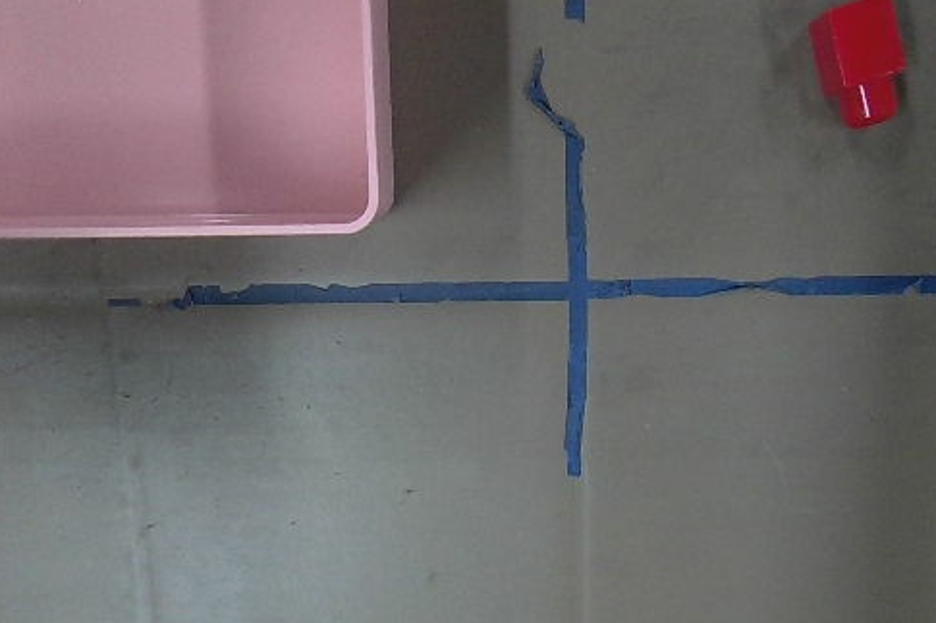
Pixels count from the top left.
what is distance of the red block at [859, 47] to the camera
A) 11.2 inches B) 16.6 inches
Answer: B
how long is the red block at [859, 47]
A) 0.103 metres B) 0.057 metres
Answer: B
